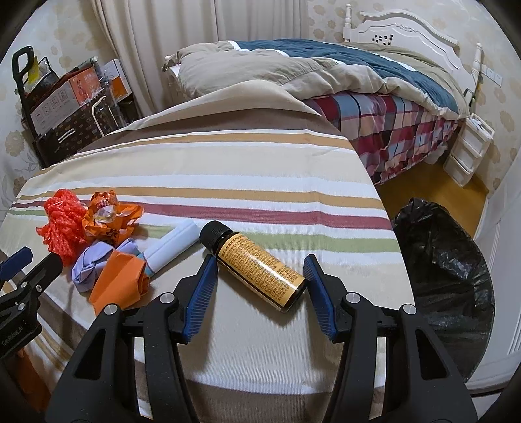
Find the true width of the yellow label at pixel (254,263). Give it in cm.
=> 1.9 centimeters.
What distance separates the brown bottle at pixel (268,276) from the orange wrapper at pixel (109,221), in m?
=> 0.118 meters.
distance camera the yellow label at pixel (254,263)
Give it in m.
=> 0.104 meters.
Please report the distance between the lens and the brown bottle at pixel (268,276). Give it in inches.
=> 3.9 inches.
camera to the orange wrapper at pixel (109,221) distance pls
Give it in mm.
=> 116 millimeters.
